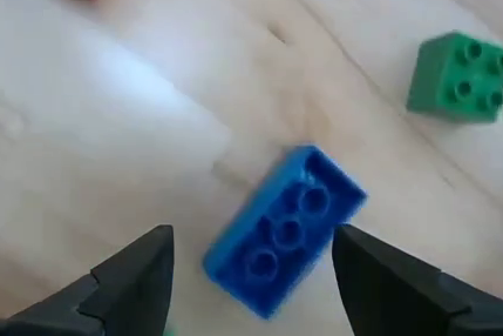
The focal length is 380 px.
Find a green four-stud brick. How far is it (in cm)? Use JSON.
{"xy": [464, 65], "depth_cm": 15.3}
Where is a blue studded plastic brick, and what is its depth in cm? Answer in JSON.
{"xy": [266, 250], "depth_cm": 15.2}
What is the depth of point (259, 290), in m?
0.157
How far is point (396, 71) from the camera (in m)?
0.170
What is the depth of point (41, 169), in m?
0.148
